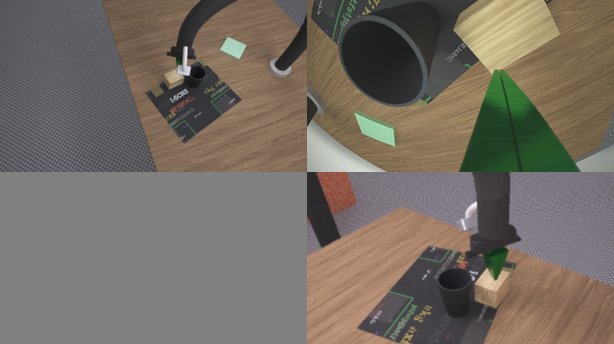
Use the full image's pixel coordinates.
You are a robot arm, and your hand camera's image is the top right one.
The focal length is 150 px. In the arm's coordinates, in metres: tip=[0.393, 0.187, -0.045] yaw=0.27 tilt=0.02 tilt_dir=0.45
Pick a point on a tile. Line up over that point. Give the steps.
Tile: pixel (376, 128)
Where the gripper would land: (494, 60)
Offset right in the image ≈ -0.243 m
Offset up in the image ≈ -0.188 m
Image right, in the arm's axes = (cos(yaw), sin(yaw)) = (cos(0.27), sin(0.27)) = (0.964, 0.267)
Image up, in the arm's axes = (-sin(yaw), cos(yaw)) = (-0.267, 0.964)
Move = offset right * image right + offset up * image up = -0.243 * (0.964, 0.267) + (-0.188) * (-0.267, 0.964) = (-0.184, -0.246) m
New position = tip + move = (0.393, 0.187) + (-0.184, -0.246) = (0.209, -0.059) m
Distance to move = sqrt((-0.184)^2 + (-0.246)^2) = 0.307 m
Already lined up (within 0.02 m)? 0.307 >= 0.02, so no
